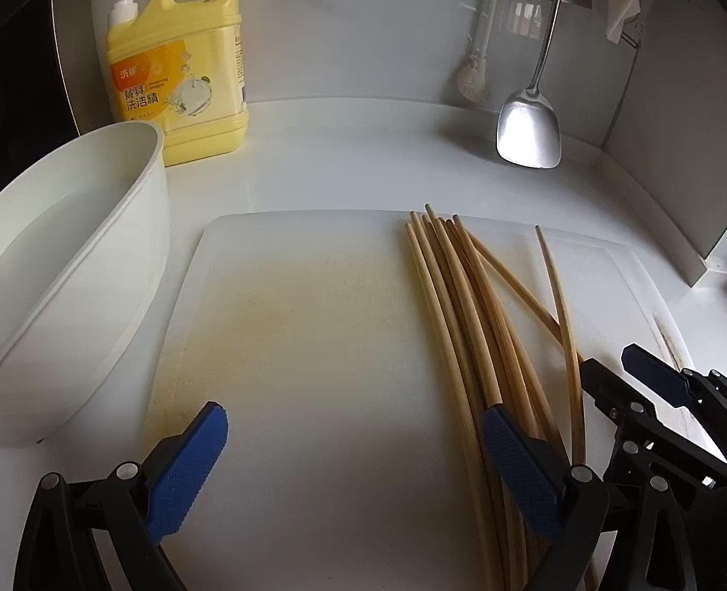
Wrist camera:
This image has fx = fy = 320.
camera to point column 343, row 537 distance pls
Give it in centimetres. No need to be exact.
Roughly 10 centimeters.
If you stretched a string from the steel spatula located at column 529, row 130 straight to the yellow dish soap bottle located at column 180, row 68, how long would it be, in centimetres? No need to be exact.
Roughly 37 centimeters.
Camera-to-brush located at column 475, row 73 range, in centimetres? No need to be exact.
Roughly 30 centimeters.
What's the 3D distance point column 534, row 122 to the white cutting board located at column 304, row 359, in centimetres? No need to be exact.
Roughly 36 centimeters.
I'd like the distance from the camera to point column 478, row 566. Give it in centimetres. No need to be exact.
Roughly 9 centimeters.
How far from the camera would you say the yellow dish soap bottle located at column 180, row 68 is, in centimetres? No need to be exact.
Roughly 20 centimeters.
